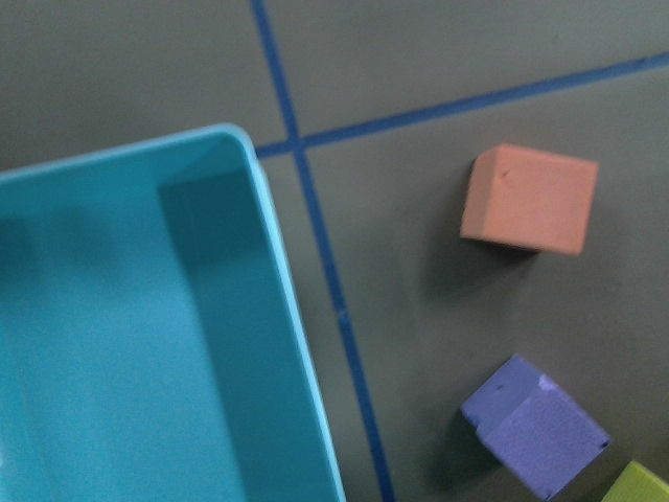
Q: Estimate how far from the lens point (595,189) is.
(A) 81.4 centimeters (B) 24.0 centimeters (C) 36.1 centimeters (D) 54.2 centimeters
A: C
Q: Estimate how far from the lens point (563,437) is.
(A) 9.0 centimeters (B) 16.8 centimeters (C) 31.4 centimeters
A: C
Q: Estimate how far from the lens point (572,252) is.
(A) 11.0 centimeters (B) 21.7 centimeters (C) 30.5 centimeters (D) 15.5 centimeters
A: C
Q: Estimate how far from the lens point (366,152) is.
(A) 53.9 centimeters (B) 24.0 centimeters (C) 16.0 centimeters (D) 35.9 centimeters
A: D
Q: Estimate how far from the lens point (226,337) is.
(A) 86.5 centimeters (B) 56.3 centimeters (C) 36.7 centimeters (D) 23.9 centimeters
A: C
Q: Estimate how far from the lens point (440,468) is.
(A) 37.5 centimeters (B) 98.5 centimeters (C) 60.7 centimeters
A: A
